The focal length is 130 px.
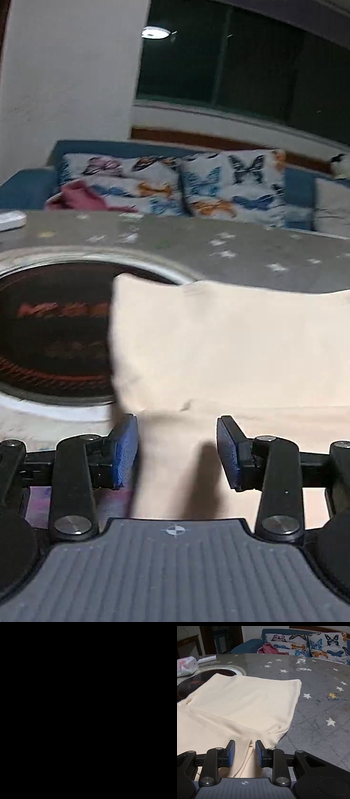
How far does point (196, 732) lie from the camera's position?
0.203 meters

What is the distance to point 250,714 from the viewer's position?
0.246 metres

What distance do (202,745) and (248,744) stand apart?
0.074 m

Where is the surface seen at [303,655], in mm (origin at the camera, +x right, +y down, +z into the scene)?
(534, -719, 1479)

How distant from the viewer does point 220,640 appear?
2854 millimetres

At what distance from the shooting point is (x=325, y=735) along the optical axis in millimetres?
207

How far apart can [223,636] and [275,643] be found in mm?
2175

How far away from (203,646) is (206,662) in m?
2.074

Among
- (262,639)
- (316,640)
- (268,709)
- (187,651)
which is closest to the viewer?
(268,709)

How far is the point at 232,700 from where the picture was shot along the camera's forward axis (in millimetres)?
288

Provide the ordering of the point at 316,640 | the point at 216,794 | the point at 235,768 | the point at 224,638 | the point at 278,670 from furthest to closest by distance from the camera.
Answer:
the point at 224,638, the point at 316,640, the point at 278,670, the point at 235,768, the point at 216,794

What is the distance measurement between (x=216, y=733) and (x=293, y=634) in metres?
1.825

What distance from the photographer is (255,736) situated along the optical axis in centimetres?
18.2

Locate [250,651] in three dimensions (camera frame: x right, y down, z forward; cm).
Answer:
(-12.8, -68.5, 132.6)

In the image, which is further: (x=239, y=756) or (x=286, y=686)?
(x=286, y=686)

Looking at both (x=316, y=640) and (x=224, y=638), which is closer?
(x=316, y=640)

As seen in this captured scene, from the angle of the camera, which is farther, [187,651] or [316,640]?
[187,651]

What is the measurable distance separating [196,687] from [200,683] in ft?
0.093

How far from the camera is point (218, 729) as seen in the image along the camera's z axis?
0.208 metres

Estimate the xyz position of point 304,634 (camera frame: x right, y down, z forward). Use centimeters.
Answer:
(63.3, -109.4, 151.0)

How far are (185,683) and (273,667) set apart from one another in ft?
1.105

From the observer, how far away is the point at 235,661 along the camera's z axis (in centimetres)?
52.8

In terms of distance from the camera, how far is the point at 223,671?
0.452 metres
